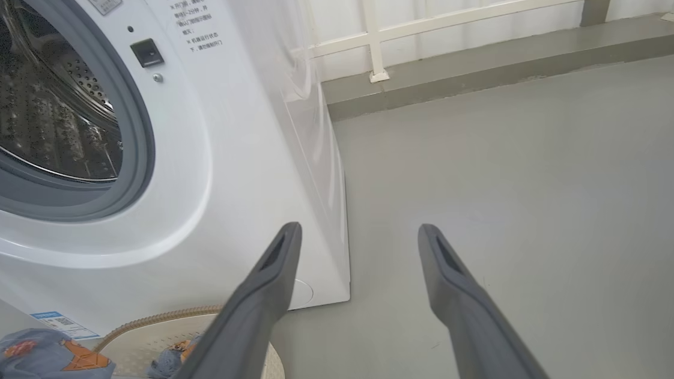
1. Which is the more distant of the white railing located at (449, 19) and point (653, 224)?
white railing located at (449, 19)
